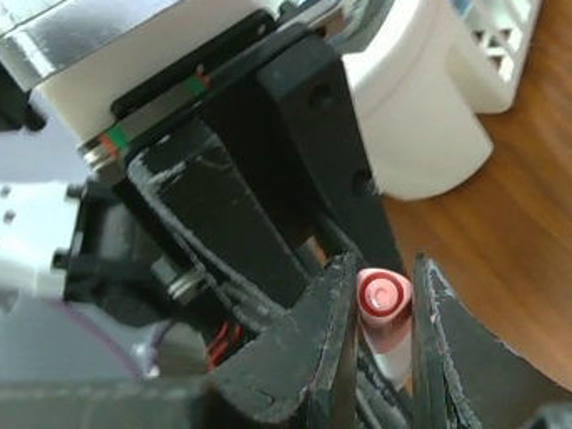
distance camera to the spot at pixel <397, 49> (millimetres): 294
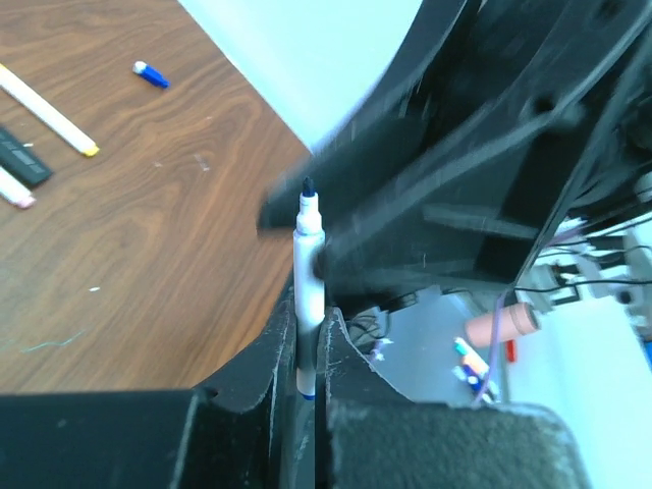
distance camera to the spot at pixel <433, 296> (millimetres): 813
